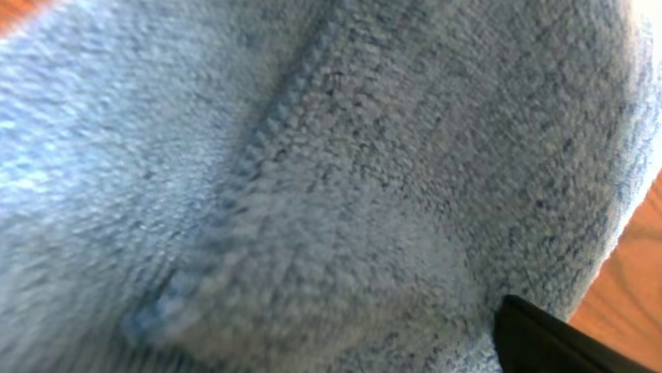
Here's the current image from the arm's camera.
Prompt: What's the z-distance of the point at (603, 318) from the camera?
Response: Somewhere near 10.8 in.

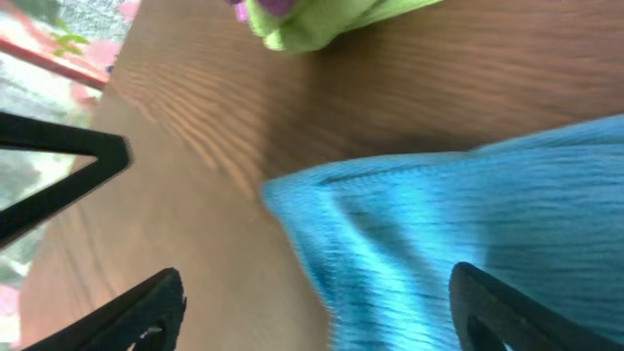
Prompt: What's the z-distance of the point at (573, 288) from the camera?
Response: Somewhere near 4.3 in.

